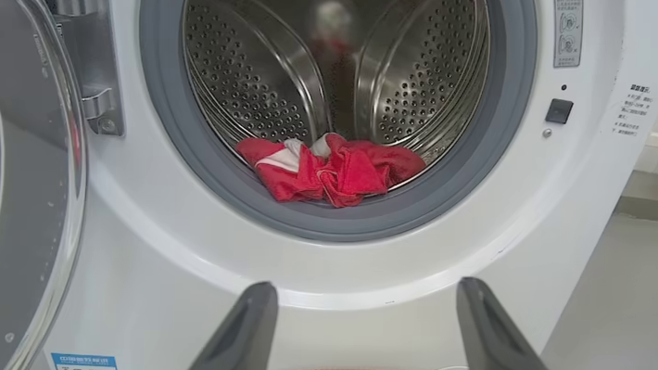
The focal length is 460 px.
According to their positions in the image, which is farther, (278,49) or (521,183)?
(278,49)

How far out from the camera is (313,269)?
0.49 m

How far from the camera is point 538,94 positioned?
406mm

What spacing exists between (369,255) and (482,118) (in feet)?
0.61

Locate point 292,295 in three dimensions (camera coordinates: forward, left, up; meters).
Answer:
(0.500, 0.040, -0.123)

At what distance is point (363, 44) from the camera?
26.58 inches

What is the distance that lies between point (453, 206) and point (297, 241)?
167 millimetres

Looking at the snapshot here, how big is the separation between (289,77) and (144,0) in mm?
325

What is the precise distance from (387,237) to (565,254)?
0.20m

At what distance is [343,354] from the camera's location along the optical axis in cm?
53.1

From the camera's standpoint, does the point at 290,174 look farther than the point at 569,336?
No

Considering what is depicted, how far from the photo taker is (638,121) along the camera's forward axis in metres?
0.40

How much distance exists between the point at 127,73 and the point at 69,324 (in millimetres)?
283

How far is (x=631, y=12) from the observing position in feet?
1.17

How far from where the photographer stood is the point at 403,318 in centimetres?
50.5

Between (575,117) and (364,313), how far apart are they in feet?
0.98

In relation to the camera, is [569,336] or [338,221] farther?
[569,336]

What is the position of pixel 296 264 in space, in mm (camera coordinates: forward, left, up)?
(491, 35, -87)

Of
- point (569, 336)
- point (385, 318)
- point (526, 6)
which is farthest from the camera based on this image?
point (569, 336)

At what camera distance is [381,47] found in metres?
0.68

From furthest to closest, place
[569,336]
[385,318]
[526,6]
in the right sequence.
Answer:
[569,336] → [385,318] → [526,6]

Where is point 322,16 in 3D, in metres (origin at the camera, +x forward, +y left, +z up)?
(0.655, 0.009, 0.236)

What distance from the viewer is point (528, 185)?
1.468ft
